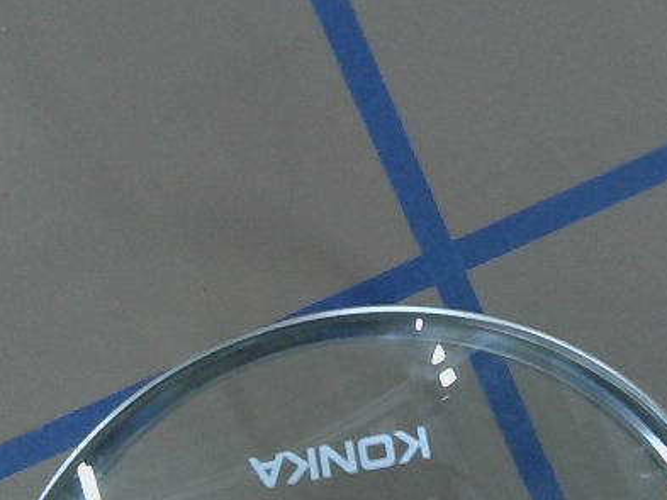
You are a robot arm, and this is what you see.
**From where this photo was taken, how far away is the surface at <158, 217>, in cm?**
It's 23.6 centimeters away.

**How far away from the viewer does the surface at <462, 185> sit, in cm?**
Around 23.7 centimeters.

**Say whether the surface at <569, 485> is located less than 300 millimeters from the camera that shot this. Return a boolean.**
True

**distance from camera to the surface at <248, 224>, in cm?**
Depth: 23.7 centimeters.

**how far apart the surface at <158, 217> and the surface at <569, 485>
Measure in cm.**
14.4 centimeters

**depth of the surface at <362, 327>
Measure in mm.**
Roughly 208 millimeters.

